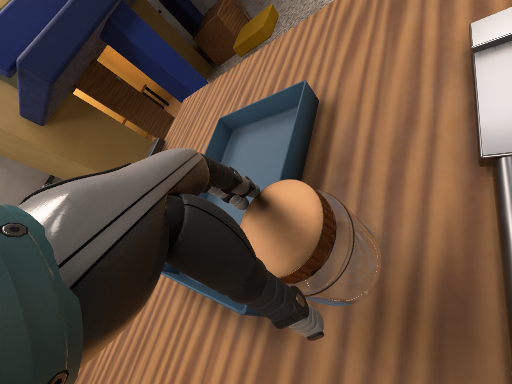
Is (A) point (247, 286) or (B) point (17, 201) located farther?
(B) point (17, 201)

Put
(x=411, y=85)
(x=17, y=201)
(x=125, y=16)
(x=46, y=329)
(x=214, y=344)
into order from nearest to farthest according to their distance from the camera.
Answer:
(x=46, y=329), (x=411, y=85), (x=214, y=344), (x=125, y=16), (x=17, y=201)

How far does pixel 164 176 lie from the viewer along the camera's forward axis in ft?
0.292

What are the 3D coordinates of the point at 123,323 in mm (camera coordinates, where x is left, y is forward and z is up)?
(35, 59, -35)

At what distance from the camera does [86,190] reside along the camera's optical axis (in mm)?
62

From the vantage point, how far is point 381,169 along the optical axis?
0.269 m

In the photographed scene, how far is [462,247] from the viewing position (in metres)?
0.192

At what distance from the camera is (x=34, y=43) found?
1.431m

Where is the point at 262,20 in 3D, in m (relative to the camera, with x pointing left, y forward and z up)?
(-0.081, 2.783, 2.147)

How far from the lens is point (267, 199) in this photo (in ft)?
0.659

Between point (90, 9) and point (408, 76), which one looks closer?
point (408, 76)

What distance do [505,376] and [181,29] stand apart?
708.4cm

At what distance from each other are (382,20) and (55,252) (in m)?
0.524

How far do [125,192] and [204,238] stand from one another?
0.101 ft

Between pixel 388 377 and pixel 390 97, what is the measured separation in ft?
1.042

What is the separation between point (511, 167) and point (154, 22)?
4.221 metres

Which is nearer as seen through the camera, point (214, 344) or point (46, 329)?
point (46, 329)

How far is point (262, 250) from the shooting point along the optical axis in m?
0.179

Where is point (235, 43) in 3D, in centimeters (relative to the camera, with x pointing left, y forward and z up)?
(28.6, 309.9, 206.9)

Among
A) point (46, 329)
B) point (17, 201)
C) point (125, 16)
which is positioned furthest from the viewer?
point (17, 201)

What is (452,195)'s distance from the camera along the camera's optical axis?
213mm

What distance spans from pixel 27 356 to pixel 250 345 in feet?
0.982

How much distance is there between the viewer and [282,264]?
16.1 cm
